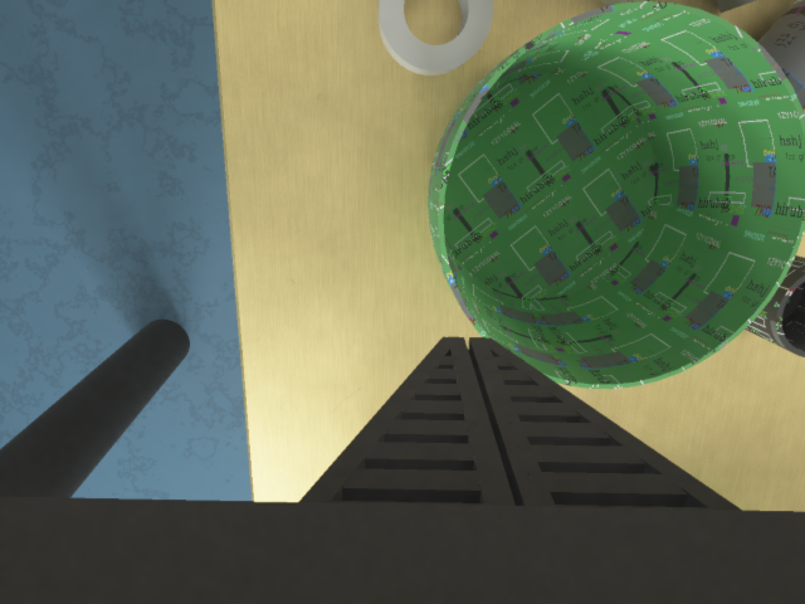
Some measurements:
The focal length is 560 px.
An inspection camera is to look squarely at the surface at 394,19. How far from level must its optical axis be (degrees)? around 90°
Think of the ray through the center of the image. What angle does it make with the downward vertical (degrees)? around 16°
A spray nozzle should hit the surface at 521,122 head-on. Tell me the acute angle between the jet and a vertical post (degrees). around 0°
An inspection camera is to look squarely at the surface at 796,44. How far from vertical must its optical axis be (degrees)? around 43°
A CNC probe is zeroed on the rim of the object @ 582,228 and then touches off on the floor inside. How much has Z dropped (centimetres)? around 10.0 centimetres
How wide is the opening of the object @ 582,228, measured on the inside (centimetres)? around 14.7 centimetres
